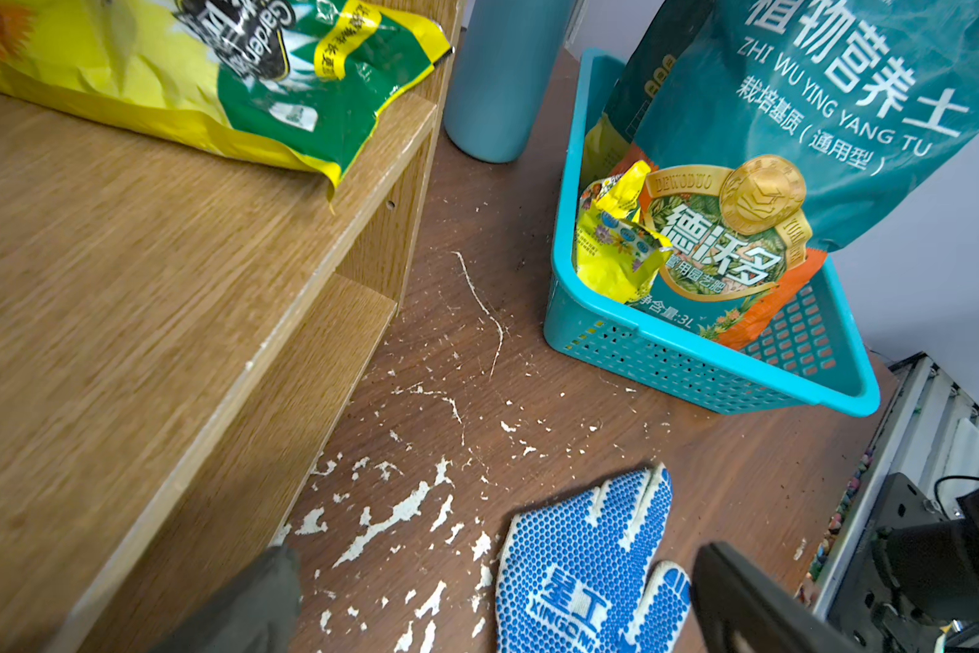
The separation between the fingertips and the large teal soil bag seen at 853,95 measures 337 millimeters.
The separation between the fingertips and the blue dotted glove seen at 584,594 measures 210 millimeters.
